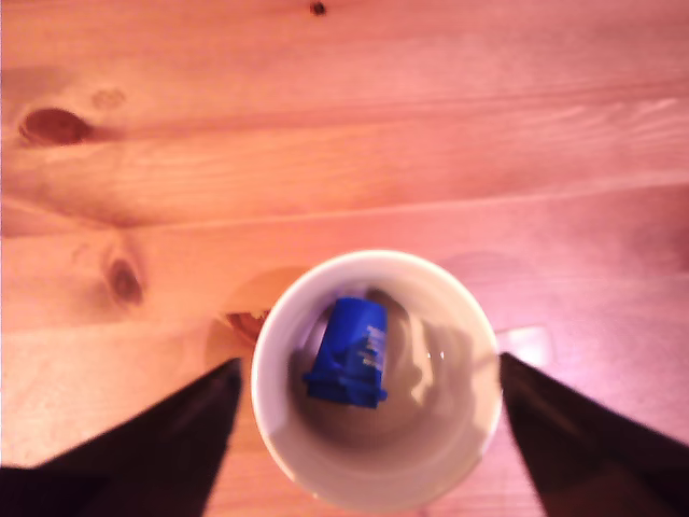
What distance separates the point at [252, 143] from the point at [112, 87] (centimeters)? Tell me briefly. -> Looks like 8.2cm.
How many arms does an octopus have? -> An octopus has eight arms.
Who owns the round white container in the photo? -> I can't tell from the photo who owns the white container.
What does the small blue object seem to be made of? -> The small blue object seems to be made of plastic.
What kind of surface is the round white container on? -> A knotty wooden surface
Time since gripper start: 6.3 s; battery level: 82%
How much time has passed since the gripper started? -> It has been 6.3 seconds since the gripper started.
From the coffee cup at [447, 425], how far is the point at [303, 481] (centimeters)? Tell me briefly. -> Best guess: 6.1cm.
